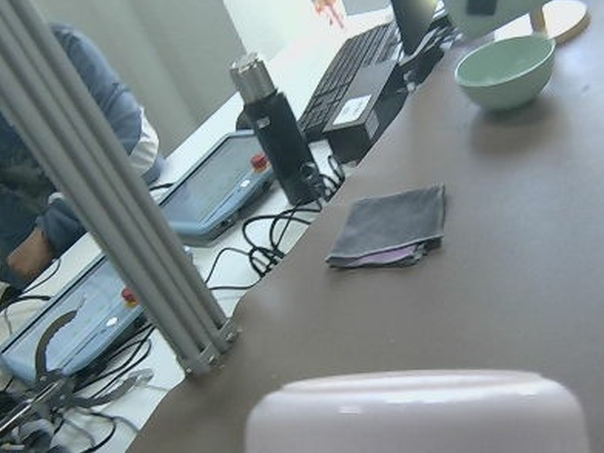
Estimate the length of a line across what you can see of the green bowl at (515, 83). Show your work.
Actual size ≈ 13.7 cm
Edge pixels: (457, 82), (552, 66)
Apparent size = √((552 - 457)² + (82 - 66)²) = 96 px
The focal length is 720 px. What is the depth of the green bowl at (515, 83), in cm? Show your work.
Depth = focal length · actual size / apparent size = 720 · 13.7 / 96 = 102.8 cm
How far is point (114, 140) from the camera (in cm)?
67.5
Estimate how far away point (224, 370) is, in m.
0.812
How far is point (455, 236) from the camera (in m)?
0.842
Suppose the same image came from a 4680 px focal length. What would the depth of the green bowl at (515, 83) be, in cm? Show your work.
Depth = focal length · actual size / apparent size = 4680 · 13.7 / 96 = 667.9 cm
